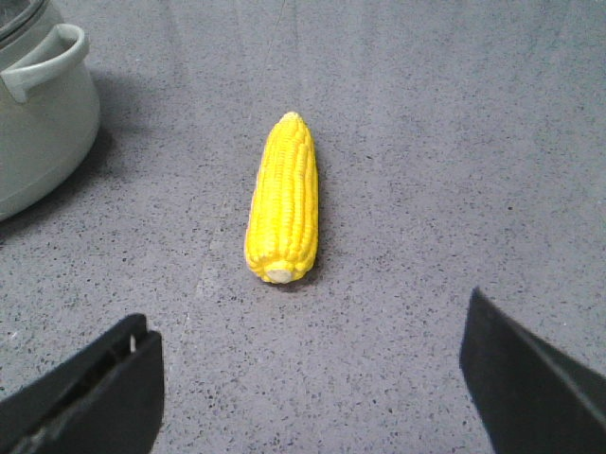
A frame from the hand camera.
Between the spot at pixel [480, 382] and the spot at pixel [110, 66], what's closest to the camera?
Options: the spot at pixel [480, 382] | the spot at pixel [110, 66]
the spot at pixel [480, 382]
What's the depth to the spot at pixel [175, 177]?
Options: 0.420 m | 0.225 m | 0.120 m | 0.064 m
0.420 m
Less than 0.64 m between the lens and the spot at pixel [177, 391]?
Options: Yes | No
Yes
i need the depth for the spot at pixel [222, 55]
Options: 0.383 m | 0.569 m
0.569 m
